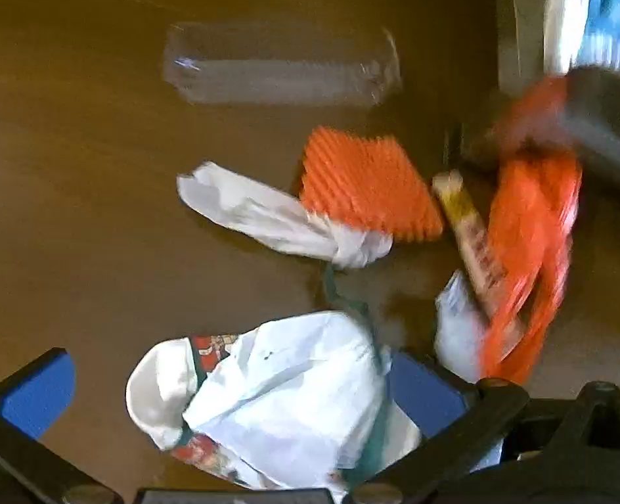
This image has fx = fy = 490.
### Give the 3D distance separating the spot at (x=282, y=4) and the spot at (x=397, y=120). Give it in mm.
141 millimeters.

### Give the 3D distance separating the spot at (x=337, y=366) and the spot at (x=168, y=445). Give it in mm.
112 millimeters.

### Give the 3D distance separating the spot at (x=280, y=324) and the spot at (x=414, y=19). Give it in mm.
304 millimeters.

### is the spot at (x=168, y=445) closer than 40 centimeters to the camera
Yes.

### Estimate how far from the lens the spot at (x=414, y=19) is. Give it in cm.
41.3 centimeters.

